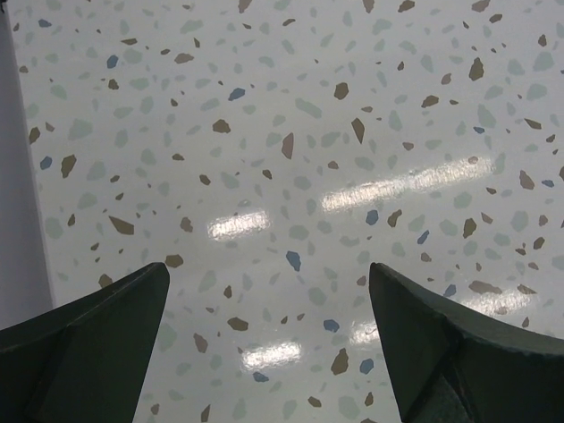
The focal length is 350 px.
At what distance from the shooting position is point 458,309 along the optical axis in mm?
93

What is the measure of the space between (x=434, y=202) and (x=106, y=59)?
38.3cm

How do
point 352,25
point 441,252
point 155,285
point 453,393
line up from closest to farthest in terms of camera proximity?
point 453,393 → point 155,285 → point 441,252 → point 352,25

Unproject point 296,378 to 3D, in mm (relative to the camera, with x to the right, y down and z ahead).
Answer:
(14, 164, 339)

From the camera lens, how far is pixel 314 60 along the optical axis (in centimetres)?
36.7

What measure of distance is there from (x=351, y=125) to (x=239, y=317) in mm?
226

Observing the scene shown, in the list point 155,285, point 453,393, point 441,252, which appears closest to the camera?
point 453,393

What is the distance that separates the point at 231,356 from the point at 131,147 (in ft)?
0.791

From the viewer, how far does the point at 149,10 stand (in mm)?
386

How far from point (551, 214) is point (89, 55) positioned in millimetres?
513

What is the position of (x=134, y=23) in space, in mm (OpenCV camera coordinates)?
(-164, -208, 385)

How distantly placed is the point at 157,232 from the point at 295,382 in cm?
20.5

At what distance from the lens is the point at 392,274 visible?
12.4 centimetres

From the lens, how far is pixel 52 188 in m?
0.375

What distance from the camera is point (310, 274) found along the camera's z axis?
34.8 centimetres

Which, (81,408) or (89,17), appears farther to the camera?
(89,17)

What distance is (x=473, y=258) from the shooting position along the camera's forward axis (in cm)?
33.8

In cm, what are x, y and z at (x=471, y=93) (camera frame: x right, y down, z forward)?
(19.4, -12.1, 35.2)

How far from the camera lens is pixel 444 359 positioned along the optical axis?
0.264ft

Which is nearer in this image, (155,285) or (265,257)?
(155,285)

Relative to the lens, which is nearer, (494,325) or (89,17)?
(494,325)

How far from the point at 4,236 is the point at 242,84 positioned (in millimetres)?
289

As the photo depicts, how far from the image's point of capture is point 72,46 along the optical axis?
38.8cm
